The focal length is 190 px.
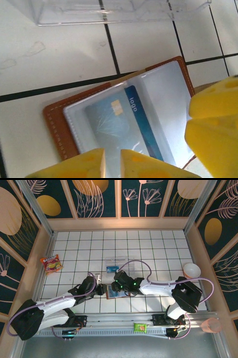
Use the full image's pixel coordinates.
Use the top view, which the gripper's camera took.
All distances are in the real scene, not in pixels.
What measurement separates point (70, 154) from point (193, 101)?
0.291ft

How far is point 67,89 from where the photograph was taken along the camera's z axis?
137mm

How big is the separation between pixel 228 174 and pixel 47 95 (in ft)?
0.364

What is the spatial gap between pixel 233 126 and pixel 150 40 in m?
0.130

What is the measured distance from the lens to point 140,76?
172 millimetres

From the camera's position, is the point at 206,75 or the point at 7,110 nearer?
the point at 7,110

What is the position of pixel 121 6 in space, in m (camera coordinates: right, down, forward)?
(0.002, -0.079, 0.182)

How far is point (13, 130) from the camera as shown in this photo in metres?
0.113

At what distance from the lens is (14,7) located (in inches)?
4.89

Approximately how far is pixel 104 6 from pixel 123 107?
91 mm

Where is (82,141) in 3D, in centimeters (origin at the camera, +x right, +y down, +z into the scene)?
(-2.5, 3.5, 12.8)

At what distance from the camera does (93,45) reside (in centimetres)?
15.7

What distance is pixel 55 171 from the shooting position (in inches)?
2.66

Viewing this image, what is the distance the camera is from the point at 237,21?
341mm

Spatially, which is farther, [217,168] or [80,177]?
[217,168]

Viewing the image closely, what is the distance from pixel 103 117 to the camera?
0.461 ft

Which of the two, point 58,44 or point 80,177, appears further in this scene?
point 58,44
